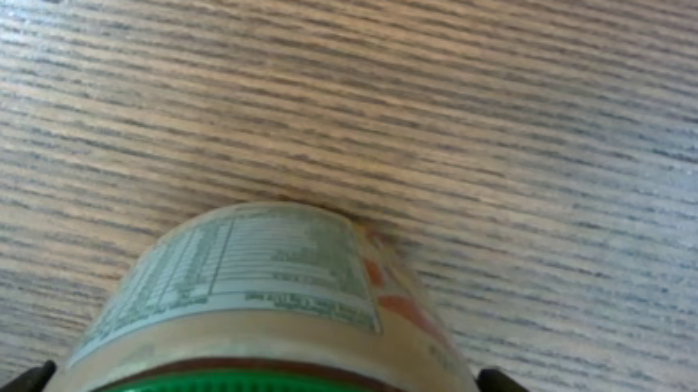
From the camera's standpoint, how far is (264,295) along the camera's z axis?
74mm

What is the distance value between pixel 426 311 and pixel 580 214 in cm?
4.2

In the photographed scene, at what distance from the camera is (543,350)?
127 millimetres

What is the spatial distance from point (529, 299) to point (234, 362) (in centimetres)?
7.9

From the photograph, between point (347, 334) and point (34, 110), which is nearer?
point (347, 334)

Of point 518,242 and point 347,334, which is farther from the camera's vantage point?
point 518,242

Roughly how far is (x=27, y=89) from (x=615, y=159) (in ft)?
0.373

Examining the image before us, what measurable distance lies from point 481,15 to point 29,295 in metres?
0.107

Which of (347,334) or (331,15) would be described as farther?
(331,15)

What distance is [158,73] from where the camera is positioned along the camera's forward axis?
105mm

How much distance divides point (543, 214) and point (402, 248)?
0.092ft

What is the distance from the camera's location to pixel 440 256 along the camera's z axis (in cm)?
11.9

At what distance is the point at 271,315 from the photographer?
70 mm

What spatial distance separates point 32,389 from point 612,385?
0.114m

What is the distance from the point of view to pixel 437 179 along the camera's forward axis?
0.115m

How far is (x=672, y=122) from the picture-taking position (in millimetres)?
116

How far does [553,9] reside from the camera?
0.108 meters

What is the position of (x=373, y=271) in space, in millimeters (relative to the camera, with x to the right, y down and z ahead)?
(4, 12, 95)

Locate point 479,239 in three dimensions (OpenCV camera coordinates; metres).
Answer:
(0.025, 0.009, 0.119)

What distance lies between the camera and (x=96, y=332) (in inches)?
2.93

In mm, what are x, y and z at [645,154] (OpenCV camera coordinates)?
(55, -8, 117)
